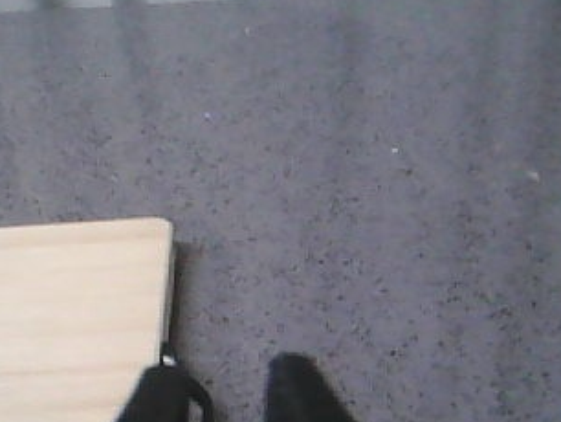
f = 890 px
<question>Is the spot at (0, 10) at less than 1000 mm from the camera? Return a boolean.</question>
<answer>true</answer>
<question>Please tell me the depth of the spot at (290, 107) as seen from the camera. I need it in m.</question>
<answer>0.54</answer>
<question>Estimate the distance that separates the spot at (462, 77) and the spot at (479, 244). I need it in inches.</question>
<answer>7</answer>
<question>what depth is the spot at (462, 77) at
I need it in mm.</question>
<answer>562</answer>
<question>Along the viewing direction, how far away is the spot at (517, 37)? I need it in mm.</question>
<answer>605</answer>
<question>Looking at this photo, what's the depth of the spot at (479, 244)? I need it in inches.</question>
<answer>17</answer>
